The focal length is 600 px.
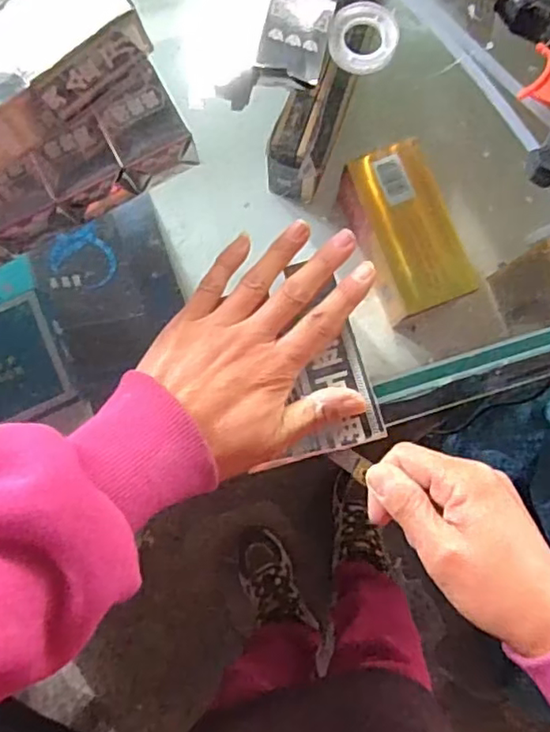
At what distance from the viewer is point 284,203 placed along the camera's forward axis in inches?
23.38

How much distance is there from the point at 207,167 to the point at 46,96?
0.302m

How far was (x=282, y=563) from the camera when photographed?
109.1cm

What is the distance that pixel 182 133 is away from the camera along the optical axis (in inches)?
12.62

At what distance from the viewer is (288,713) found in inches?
23.94

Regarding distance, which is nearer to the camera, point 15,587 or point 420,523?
point 15,587

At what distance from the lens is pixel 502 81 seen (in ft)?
1.159

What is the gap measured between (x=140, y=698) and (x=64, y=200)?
1.069 m

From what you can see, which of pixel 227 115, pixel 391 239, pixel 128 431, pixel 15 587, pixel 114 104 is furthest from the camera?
pixel 227 115

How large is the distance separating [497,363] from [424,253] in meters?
0.164

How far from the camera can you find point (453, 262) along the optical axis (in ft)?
1.628

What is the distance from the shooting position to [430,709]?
0.684 metres

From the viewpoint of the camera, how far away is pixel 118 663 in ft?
3.717

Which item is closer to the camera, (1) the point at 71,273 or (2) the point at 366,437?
(2) the point at 366,437

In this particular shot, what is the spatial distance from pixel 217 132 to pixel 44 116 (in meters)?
0.295

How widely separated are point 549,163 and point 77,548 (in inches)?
12.25

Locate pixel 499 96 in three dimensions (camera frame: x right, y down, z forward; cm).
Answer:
(13.6, -16.3, 35.6)

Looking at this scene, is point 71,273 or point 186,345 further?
point 71,273

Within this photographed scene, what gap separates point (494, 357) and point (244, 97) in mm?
214

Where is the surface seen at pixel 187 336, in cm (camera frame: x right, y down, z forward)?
(-4.9, -1.7, 33.3)

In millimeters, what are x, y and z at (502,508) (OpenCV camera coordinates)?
(111, 69, 302)

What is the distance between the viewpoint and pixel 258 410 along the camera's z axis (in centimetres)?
31.9

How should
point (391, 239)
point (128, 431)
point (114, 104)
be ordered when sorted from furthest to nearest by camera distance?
point (391, 239) → point (114, 104) → point (128, 431)
